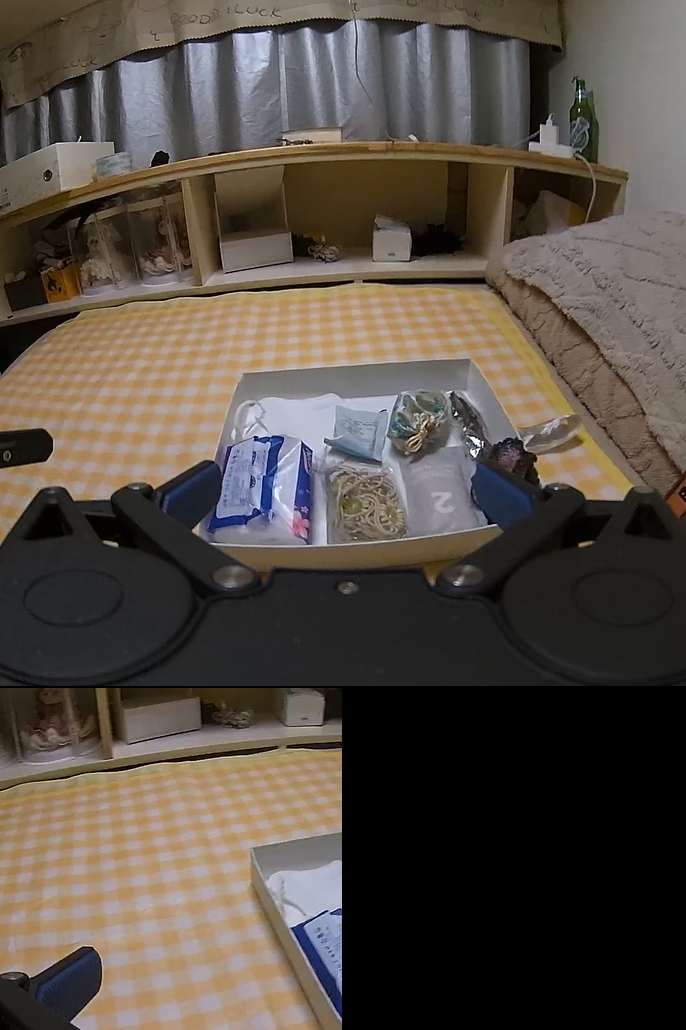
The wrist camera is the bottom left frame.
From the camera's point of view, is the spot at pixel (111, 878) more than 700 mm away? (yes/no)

No

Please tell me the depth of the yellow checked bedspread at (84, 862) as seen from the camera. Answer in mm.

Roughly 558 mm

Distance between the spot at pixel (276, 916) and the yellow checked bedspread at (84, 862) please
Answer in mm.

Roughly 277 mm

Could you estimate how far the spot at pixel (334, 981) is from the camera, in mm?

Roughly 309 mm

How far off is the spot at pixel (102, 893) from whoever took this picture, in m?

Roughly 0.506 m

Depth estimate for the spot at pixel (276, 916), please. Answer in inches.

Roughly 16.2 in

